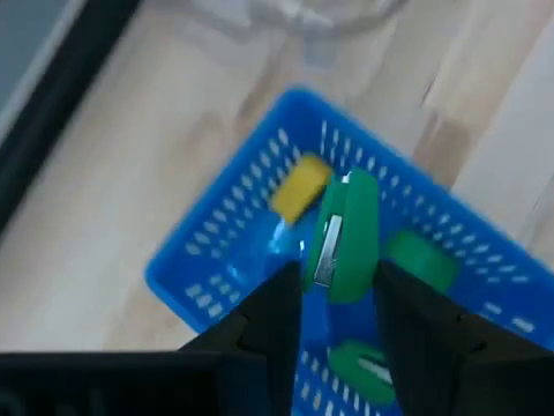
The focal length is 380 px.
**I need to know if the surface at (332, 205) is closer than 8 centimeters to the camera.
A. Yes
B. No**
B. No

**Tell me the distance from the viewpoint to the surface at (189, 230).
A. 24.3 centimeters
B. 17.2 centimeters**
B. 17.2 centimeters

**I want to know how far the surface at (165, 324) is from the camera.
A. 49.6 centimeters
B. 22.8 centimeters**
B. 22.8 centimeters

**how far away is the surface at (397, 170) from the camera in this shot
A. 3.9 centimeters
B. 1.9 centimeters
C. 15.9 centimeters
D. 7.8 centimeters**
C. 15.9 centimeters

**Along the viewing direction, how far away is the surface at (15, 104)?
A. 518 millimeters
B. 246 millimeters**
B. 246 millimeters

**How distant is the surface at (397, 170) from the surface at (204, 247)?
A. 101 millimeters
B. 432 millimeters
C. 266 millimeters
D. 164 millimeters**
A. 101 millimeters

